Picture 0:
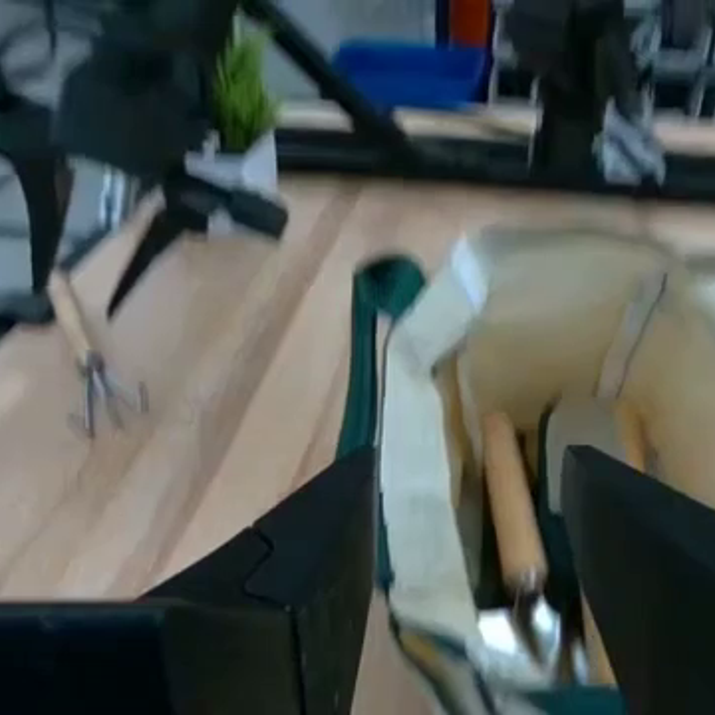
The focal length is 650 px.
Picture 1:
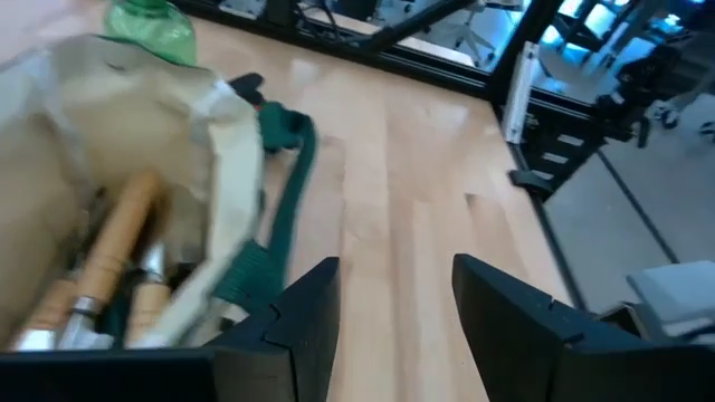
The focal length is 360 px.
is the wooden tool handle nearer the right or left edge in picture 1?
left
